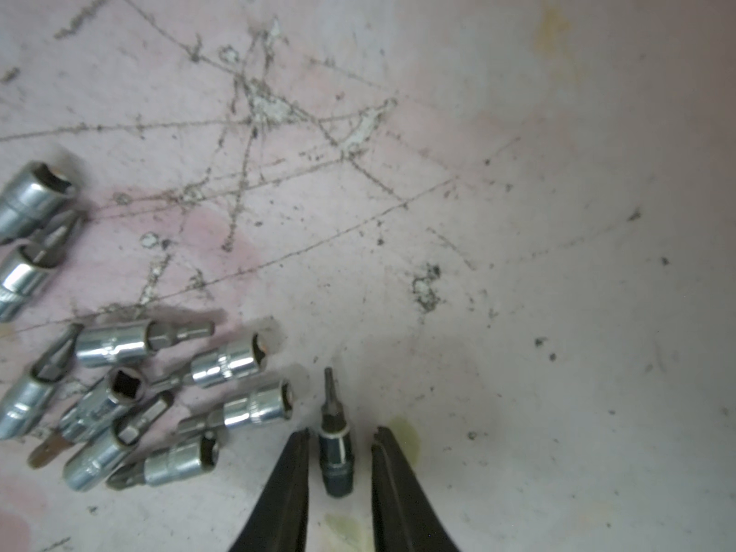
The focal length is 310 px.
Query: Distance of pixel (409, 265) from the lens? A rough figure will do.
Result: 9 cm
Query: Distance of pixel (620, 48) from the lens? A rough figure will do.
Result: 9 cm
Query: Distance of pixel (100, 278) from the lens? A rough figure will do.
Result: 8 cm
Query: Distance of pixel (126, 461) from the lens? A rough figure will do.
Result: 9 cm
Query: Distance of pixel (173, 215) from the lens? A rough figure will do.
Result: 8 cm
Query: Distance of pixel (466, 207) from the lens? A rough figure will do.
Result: 9 cm
